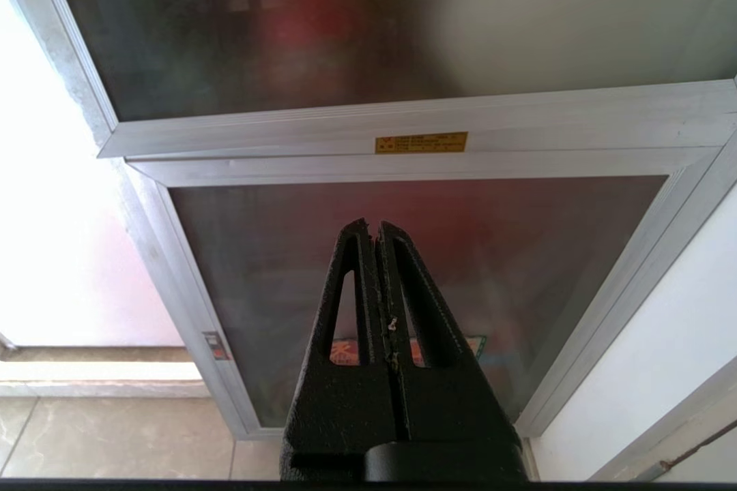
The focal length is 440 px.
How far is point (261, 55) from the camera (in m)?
0.391
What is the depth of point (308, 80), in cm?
40.6
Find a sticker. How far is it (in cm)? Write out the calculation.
Position in the image: (444, 142)
Edges: (375, 146), (465, 141)
Size in the image = sqrt((465 - 375)^2 + (146 - 141)^2) = 90 px
Real size: about 9.0 cm
Depth = focal length * real size / size in the image = 440 * 9.0 / 90 = 44.0 cm
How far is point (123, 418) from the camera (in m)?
1.225
